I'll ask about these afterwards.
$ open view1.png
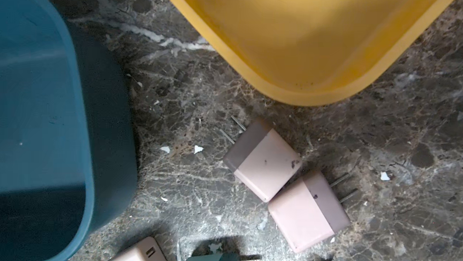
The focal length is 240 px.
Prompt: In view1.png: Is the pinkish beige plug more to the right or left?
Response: right

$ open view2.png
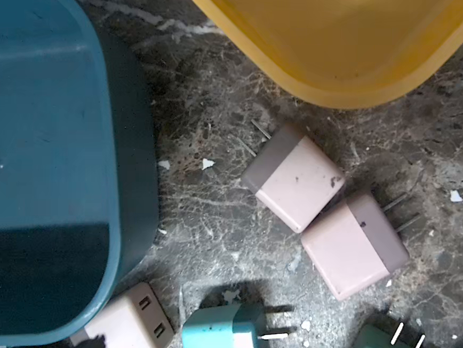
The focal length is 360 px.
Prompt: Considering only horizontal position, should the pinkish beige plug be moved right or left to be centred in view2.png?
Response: left

